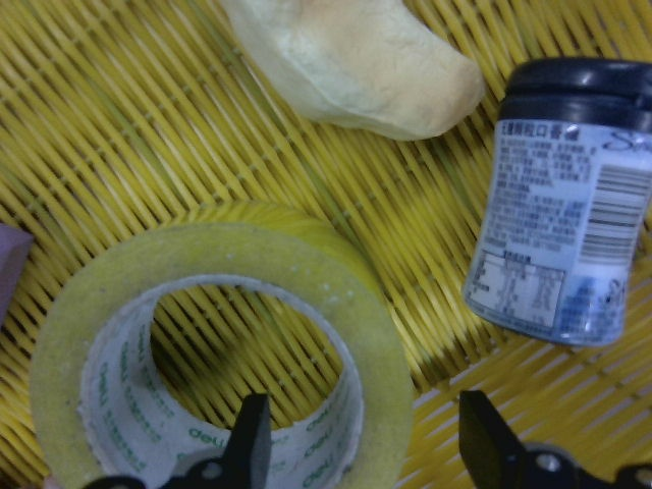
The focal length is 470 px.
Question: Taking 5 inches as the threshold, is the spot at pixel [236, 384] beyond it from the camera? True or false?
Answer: True

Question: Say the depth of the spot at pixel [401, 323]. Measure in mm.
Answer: About 184 millimetres

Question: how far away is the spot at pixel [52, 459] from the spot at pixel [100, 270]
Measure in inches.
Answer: About 2.4 inches

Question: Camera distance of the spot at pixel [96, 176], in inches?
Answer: About 6.7 inches

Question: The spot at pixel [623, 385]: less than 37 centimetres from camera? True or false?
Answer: True

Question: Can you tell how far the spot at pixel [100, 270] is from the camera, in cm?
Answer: About 12.5 centimetres

